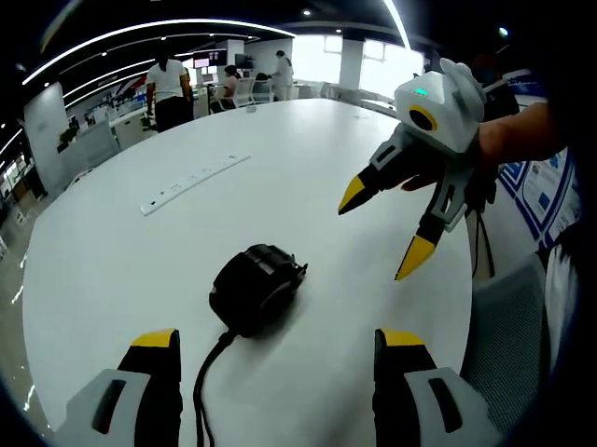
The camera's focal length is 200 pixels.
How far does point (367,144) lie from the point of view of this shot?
about 620 millimeters
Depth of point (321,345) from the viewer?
about 185 millimeters
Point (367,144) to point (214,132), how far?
about 559 millimeters
